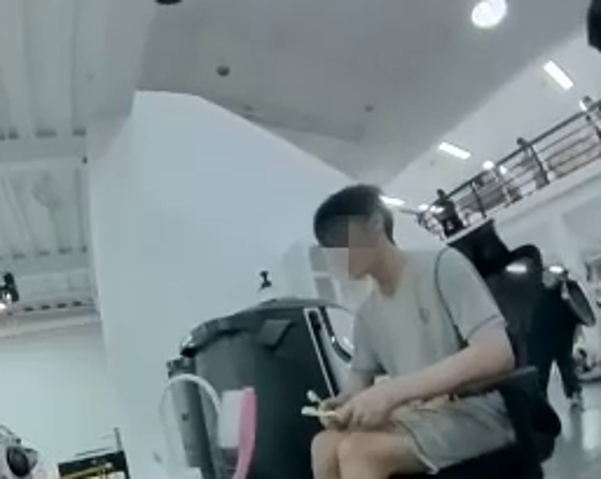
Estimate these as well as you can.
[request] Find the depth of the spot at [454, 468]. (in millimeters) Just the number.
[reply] 669
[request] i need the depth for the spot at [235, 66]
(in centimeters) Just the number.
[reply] 546.2
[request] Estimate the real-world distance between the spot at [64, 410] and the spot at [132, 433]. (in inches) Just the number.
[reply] 118.6
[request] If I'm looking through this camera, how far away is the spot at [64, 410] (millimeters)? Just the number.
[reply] 3215
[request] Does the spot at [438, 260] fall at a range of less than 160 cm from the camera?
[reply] Yes
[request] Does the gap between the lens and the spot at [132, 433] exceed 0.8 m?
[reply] Yes
